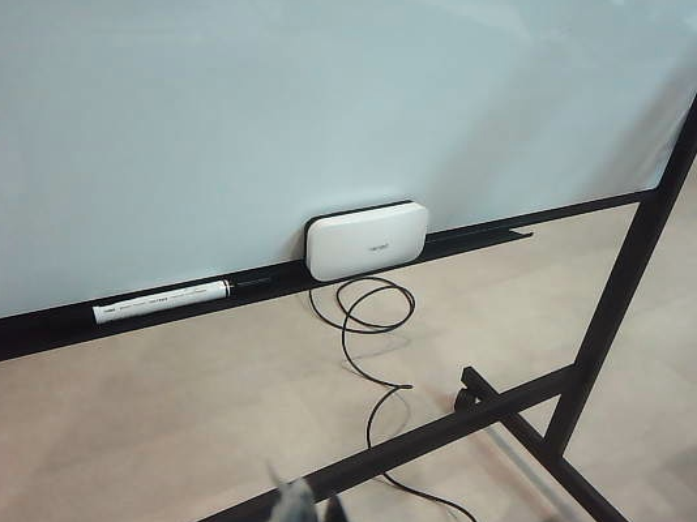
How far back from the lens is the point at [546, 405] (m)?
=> 1.394 m
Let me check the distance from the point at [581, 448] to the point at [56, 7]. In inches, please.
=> 50.4 in
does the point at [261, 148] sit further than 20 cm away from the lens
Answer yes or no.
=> yes
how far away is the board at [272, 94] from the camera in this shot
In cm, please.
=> 47.2 cm
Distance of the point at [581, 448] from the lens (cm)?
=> 128.8 cm
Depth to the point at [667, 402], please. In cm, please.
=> 143.3 cm
